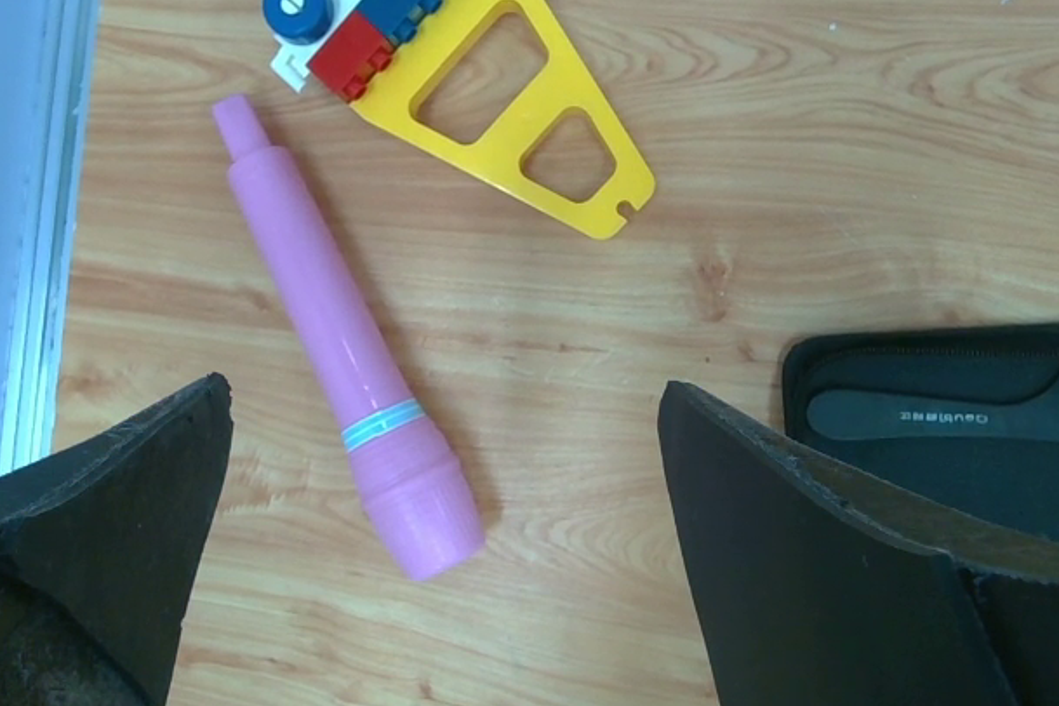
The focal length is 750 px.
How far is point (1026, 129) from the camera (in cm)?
29.1
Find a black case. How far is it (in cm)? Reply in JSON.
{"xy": [1009, 419], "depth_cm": 28.1}
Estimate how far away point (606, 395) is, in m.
0.326
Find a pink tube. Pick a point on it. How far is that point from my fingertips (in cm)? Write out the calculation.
Where the fingertips would meet: pixel (444, 398), depth ≈ 14.9 cm
Pink tube: pixel (414, 492), depth ≈ 30.2 cm
Forward = object depth − fingertip depth = 30.2 − 14.9 = 15.3 cm
Right of the fingertips ≈ -1.3 cm
Down from the fingertips ≈ 5.6 cm
Distance = √(forward² + right² + down²) = √(15.3² + (-1.3)² + 5.6²) = 16.3 cm
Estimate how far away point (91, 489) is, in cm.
9.0
